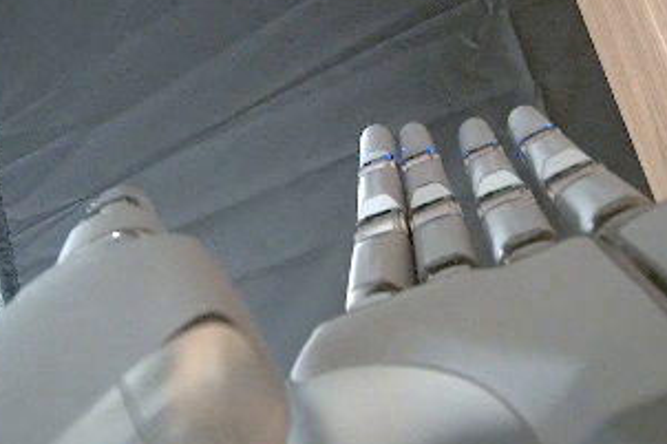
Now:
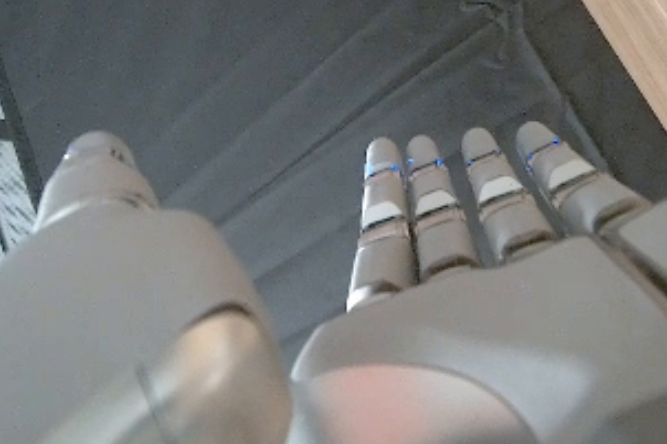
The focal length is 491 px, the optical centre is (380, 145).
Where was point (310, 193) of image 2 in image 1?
[262, 142]
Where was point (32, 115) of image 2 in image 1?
out of view
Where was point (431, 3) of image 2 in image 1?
out of view
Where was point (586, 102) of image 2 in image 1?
[559, 99]
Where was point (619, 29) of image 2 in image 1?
[605, 30]
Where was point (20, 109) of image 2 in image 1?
out of view
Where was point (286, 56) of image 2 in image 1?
out of view
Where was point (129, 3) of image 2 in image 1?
out of view
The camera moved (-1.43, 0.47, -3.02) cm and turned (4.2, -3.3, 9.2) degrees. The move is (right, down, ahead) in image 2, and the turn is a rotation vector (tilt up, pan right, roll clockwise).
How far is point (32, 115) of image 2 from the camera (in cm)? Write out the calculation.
Match in image 1: out of view, so can't triangulate
Estimated depth ≈ 84.5 cm
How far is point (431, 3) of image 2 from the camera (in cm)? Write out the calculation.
Match in image 1: out of view, so can't triangulate
Estimated depth ≈ 62.8 cm
